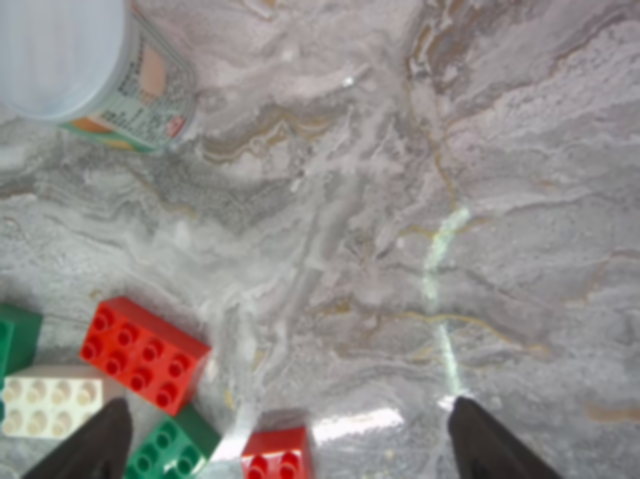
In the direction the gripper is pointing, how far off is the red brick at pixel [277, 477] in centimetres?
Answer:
approximately 3.3 cm
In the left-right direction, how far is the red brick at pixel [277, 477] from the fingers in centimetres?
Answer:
left 0.6 cm
